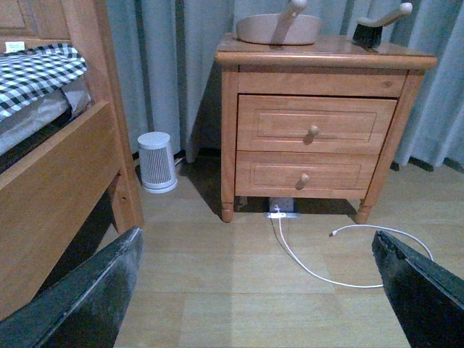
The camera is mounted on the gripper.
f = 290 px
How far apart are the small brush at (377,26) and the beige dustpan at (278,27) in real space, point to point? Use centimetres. 24.5 centimetres
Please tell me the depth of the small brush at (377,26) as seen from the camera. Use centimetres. 69.3 centimetres
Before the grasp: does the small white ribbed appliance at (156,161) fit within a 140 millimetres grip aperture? Yes
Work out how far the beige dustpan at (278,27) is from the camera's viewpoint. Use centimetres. 66.9 centimetres
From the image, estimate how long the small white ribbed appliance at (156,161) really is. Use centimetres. 20.9 centimetres
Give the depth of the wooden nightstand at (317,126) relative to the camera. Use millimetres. 716 millimetres
